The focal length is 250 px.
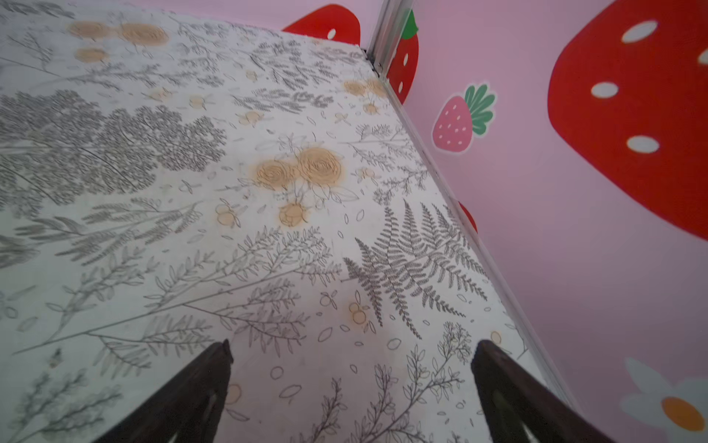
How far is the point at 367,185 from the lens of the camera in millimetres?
233

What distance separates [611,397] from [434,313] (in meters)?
0.151

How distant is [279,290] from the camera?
0.160m

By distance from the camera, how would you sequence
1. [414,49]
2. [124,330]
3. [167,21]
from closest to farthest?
[124,330] < [167,21] < [414,49]

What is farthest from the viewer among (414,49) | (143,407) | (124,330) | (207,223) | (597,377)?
(414,49)

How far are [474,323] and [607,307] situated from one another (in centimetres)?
10.3

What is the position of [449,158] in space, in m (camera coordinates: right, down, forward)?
(0.132, -0.074, 0.331)

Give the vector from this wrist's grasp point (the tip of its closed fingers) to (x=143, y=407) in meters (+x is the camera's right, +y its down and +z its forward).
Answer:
(-0.055, -0.004, -0.030)

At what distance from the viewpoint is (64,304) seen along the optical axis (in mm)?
125

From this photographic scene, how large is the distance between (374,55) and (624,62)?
30.8cm

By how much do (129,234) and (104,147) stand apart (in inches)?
2.87

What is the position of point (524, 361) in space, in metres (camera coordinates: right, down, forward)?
(0.131, 0.101, 0.187)

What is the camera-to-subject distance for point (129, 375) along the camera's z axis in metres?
0.119

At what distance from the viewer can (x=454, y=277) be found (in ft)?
0.681

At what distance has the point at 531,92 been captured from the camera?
24.2 centimetres

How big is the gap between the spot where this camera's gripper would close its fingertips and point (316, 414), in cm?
6.3

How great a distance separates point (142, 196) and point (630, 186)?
34.0 centimetres

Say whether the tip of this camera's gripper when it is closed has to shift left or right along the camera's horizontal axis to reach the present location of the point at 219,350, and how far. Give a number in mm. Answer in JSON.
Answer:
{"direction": "left", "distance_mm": 48}

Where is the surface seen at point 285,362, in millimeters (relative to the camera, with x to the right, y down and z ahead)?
(-36, 76, 141)

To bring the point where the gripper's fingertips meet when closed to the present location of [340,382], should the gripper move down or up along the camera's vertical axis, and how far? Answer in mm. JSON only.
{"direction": "down", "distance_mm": 38}

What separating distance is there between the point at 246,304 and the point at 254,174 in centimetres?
9.7

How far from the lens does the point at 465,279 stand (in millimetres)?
210

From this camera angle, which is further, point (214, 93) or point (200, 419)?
point (214, 93)

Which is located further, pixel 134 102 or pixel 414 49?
pixel 414 49

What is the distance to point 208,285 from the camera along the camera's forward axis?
0.489ft

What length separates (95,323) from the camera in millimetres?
125

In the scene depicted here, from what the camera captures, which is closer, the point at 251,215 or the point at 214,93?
the point at 251,215
